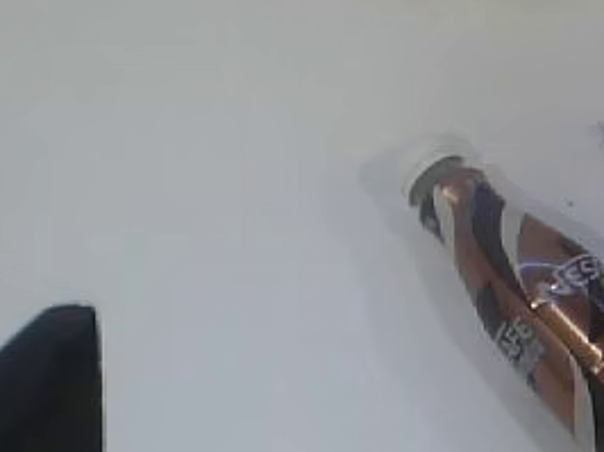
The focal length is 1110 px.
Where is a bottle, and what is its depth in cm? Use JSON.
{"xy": [561, 319], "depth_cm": 45.5}
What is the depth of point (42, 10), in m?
0.633
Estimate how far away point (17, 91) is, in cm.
60.6
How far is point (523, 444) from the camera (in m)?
0.485
